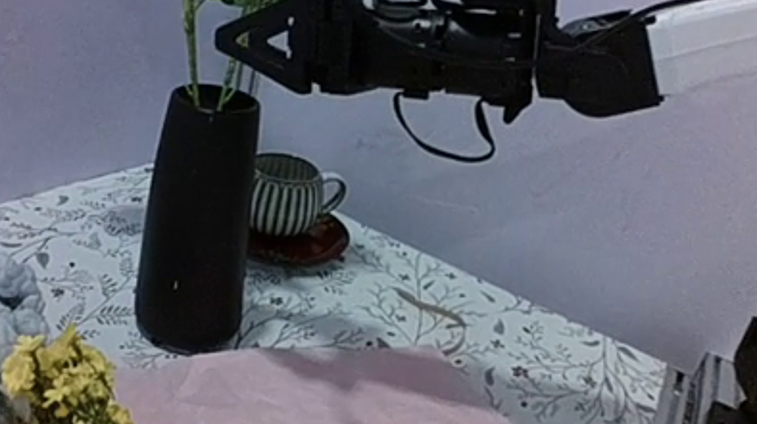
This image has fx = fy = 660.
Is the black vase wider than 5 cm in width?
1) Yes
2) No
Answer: 1
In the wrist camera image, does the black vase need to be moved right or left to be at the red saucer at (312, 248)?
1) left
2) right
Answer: 2
